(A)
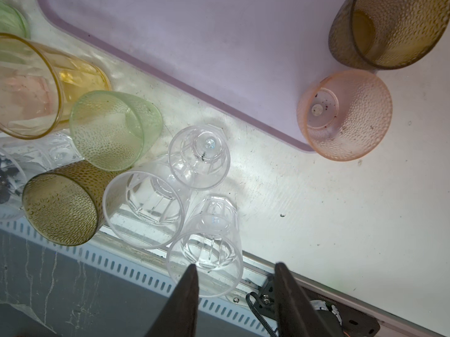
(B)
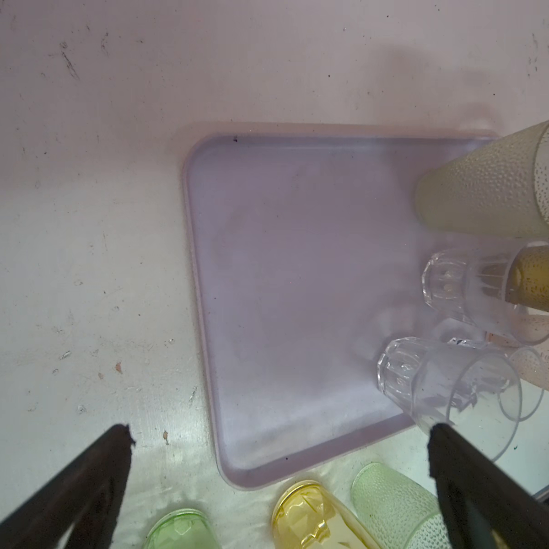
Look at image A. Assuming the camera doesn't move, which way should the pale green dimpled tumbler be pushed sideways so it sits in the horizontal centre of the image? right
